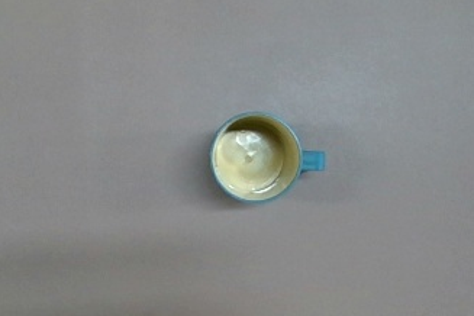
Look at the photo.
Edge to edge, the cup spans 3.6 in.
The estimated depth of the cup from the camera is 23.3 in.
